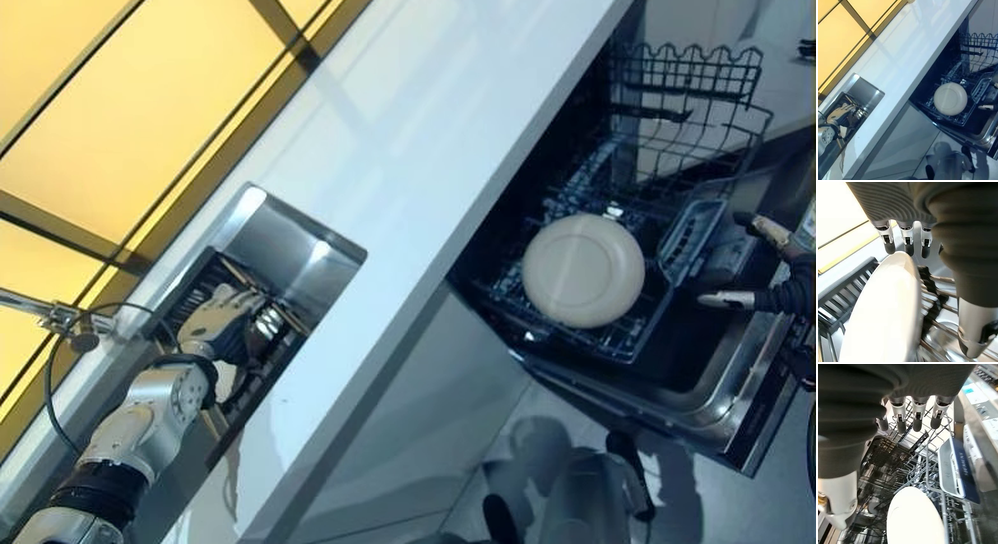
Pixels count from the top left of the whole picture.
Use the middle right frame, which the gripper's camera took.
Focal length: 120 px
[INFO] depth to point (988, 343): 7 cm.
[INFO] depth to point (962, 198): 4 cm.
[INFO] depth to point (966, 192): 4 cm.
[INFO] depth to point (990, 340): 7 cm.
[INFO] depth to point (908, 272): 17 cm.
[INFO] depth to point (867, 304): 23 cm.
